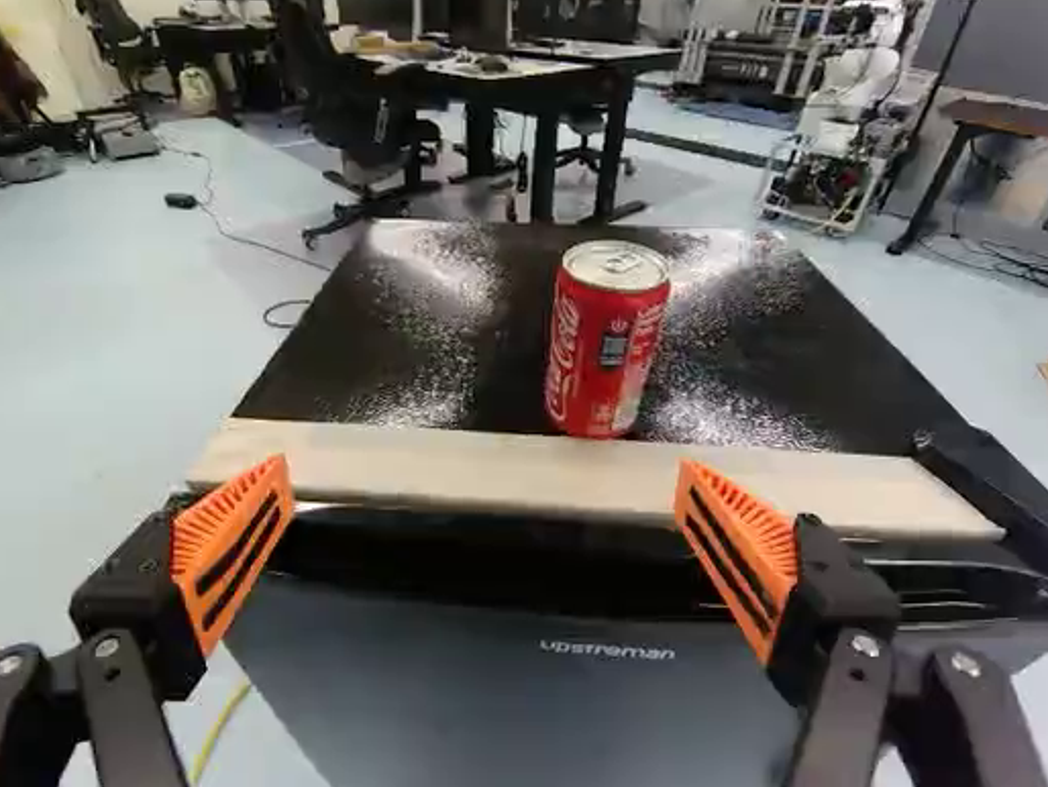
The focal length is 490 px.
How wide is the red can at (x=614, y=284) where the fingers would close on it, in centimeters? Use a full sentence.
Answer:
Measured across, the red can at (x=614, y=284) comes to 5.4 centimeters.
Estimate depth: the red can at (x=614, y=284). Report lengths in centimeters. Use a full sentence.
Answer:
The red can at (x=614, y=284) sits 23.4 centimeters from the camera.
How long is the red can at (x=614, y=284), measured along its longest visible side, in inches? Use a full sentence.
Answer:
The longest visible dimension of the red can at (x=614, y=284) is 4.4 inches.
